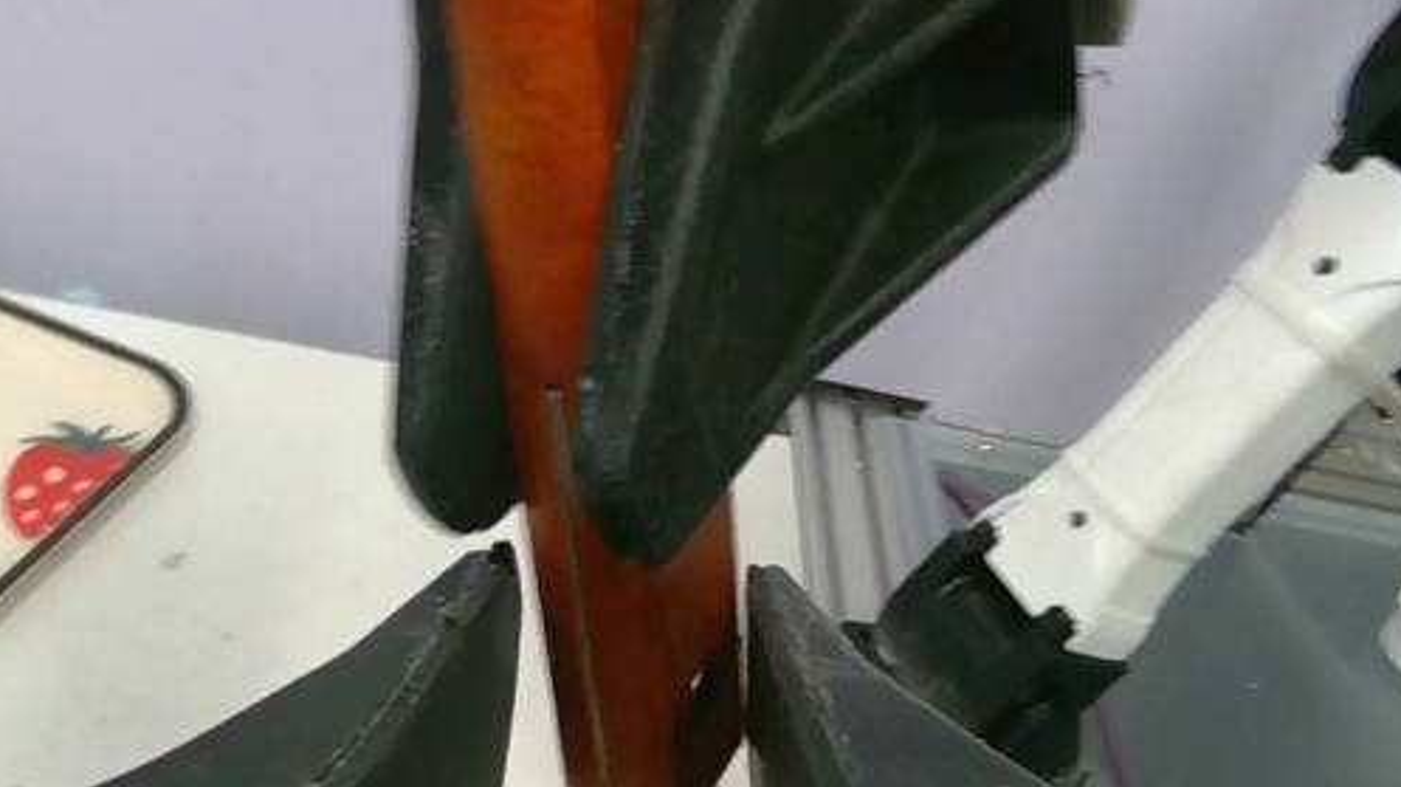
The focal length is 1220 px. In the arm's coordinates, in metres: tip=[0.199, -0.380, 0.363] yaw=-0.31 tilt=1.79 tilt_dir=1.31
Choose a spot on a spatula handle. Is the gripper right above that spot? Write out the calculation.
Spatula handle: at (548, 176)
Where the gripper would land: (622, 582)
Gap right in the picture ≈ -0.017 m
Gap up in the picture ≈ -0.013 m, after correcting for the viewing angle (in raw pixels, the point is above the landing spot)
Picture right, in the arm's axes = (cos(yaw), sin(yaw)) = (cos(-0.31), sin(-0.31)) = (0.952, -0.305)
Picture up, in the arm's axes = (-sin(yaw), cos(yaw)) = (0.305, 0.952)
Move = gap right × picture right + gap up × picture up = -0.017 × (0.952, -0.305) + (-0.013) × (0.305, 0.952) = (-0.020, -0.007) m
New position = tip + move = (0.199, -0.380) + (-0.020, -0.007) = (0.179, -0.387) m
Length of the move = √((-0.020)² + (-0.007)²) = 0.021 m
Lined up (within 0.02 m)? 0.021 ≥ 0.02, so no
